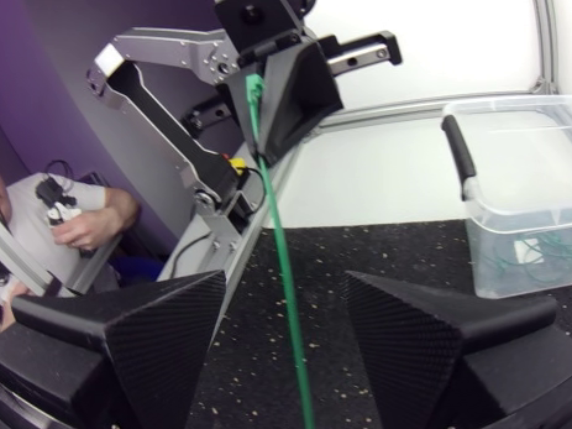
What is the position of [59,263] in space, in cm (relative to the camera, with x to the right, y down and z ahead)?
(-61.6, 14.2, 57.5)

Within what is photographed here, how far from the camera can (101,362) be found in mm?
40

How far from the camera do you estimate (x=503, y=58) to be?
438 mm

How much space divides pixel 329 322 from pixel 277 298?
0.302 ft

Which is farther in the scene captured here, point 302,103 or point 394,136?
point 394,136

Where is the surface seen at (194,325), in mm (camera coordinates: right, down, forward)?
(-30, 37, 85)

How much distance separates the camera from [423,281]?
0.326 m

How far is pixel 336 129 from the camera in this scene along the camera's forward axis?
0.715 meters

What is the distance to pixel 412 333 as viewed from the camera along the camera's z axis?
0.199ft

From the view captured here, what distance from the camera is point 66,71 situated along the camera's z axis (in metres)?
0.871

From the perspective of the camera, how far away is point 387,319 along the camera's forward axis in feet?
0.248

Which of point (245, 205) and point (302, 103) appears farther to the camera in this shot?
point (245, 205)

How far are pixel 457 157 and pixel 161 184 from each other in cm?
150.3

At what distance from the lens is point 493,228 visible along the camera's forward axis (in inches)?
6.31

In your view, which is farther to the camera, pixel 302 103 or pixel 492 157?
pixel 492 157

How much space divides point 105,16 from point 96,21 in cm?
6.3

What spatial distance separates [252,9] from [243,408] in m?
0.411
